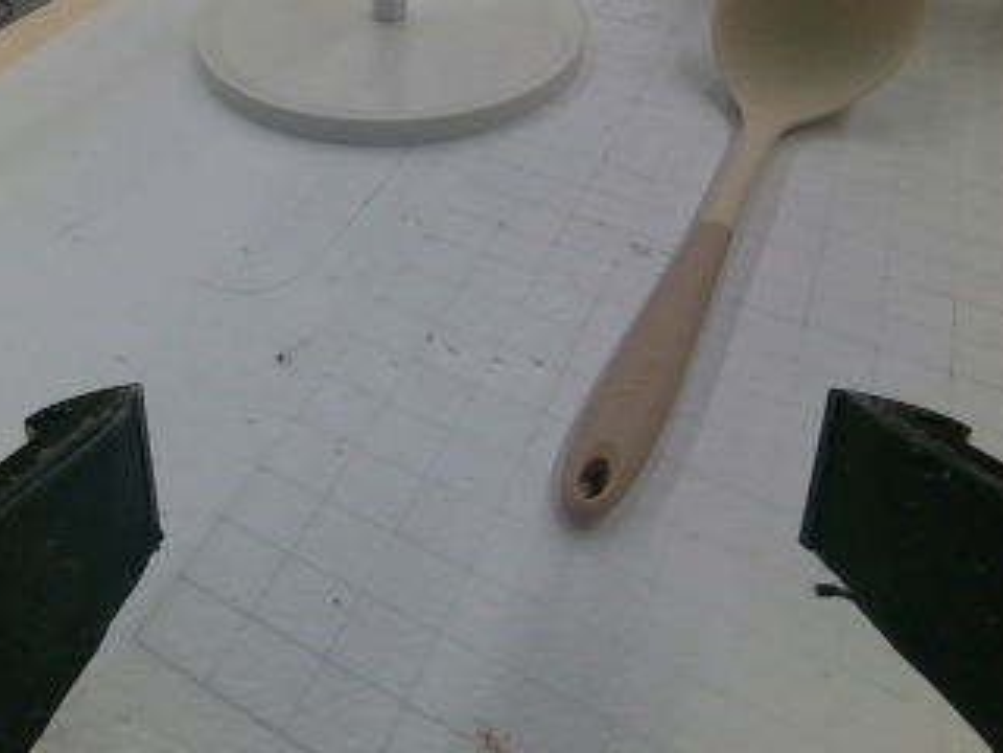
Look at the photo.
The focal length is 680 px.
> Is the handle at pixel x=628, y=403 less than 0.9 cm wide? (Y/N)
N.
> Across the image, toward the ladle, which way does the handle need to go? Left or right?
Right.
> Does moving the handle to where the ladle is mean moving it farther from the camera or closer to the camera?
Farther.
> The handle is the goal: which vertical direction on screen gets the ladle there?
Down.
